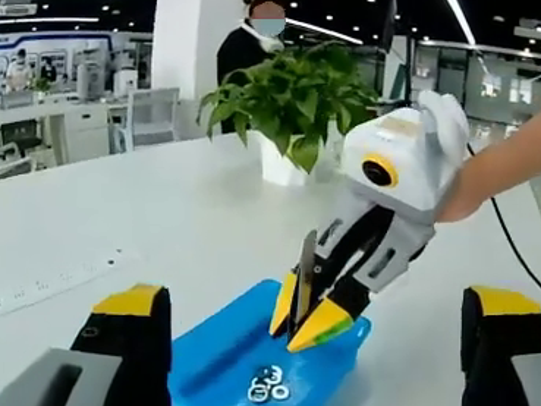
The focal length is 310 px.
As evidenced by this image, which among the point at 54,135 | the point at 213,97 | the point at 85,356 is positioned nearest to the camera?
the point at 85,356

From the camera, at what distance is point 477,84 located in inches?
173.04

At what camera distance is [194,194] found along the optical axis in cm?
67.3

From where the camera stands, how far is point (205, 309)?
344mm

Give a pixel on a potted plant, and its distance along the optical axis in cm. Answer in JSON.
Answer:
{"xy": [286, 100], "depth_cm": 60.6}

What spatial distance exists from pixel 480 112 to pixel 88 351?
6.03 meters

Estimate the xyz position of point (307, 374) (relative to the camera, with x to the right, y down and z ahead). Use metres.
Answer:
(0.028, 0.163, 0.258)

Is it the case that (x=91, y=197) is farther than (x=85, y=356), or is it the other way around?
(x=91, y=197)

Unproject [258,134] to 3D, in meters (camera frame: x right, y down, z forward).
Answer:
(-0.029, -0.161, 0.718)

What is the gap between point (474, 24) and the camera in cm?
393.3

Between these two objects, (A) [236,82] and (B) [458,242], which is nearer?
(B) [458,242]

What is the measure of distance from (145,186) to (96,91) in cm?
283.3

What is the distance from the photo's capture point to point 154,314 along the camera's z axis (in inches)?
3.71

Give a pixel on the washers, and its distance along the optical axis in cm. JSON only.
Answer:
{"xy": [267, 384], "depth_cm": 24.5}

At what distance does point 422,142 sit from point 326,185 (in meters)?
0.57

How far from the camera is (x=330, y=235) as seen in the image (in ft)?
0.75

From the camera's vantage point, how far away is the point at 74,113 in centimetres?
205.5

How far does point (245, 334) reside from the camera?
29.9 centimetres

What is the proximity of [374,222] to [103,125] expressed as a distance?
8.502ft
